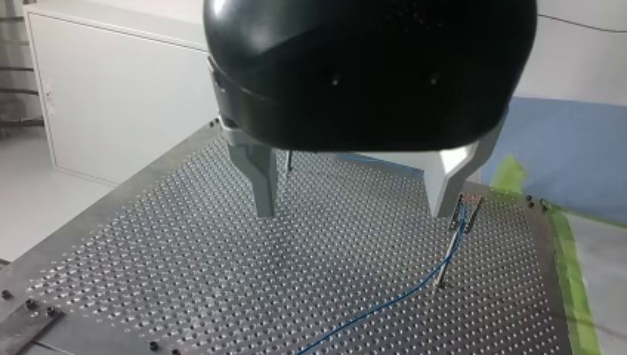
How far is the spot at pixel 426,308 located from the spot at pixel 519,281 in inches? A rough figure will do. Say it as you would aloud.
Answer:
eight inches
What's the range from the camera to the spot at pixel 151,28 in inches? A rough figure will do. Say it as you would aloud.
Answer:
sixty-four inches
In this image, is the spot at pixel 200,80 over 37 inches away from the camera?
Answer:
yes
